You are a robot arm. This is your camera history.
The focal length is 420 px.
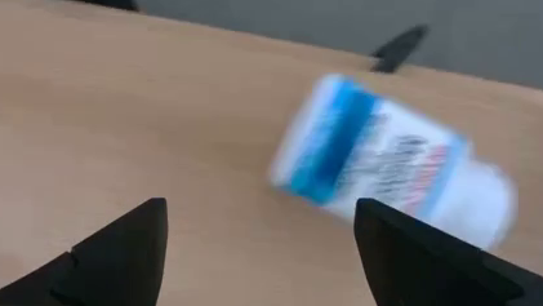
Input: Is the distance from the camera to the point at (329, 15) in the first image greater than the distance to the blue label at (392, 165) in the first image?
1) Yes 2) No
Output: 1
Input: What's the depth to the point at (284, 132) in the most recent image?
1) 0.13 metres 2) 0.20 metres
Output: 2
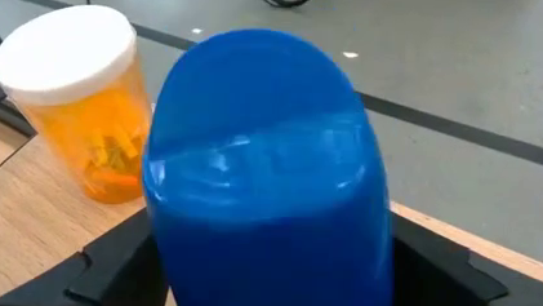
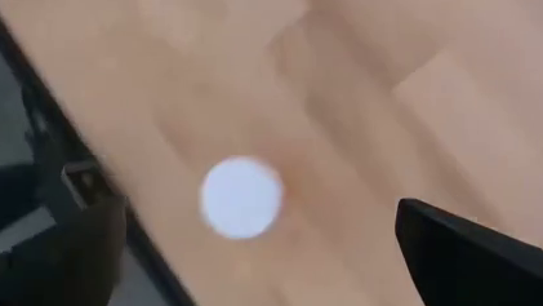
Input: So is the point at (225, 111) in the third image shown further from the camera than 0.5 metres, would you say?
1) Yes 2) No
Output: 2
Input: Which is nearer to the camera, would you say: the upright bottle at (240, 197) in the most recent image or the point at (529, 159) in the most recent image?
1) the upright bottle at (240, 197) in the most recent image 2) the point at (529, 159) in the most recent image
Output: 1
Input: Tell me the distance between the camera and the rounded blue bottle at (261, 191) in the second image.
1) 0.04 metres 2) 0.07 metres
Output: 2
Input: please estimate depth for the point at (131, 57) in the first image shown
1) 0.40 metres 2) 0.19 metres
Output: 2
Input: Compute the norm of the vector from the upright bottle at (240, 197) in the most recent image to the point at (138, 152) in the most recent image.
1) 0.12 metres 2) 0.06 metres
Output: 1
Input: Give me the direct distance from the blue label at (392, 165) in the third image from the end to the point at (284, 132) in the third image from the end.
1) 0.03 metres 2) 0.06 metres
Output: 2
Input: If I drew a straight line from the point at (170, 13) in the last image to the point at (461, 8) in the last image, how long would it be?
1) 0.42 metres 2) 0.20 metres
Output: 2
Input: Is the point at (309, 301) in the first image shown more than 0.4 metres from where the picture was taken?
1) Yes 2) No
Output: 2
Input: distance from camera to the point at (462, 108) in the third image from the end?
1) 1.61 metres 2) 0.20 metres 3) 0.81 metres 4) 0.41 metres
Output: 2
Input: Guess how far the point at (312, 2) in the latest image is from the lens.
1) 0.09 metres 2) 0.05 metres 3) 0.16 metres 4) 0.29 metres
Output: 4
